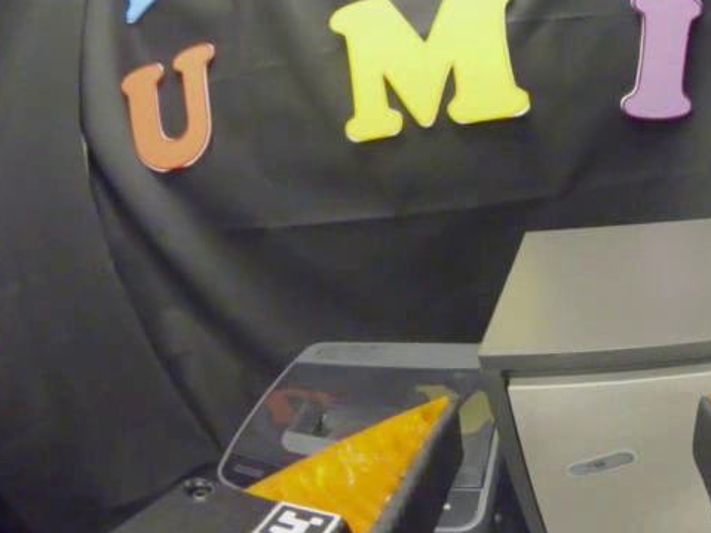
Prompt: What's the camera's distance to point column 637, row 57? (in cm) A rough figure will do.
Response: 37 centimetres.

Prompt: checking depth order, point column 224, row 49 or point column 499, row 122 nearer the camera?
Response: Point column 499, row 122.

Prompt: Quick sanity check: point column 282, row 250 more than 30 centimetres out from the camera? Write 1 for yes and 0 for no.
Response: 1

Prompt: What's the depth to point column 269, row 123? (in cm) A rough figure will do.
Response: 54 centimetres.

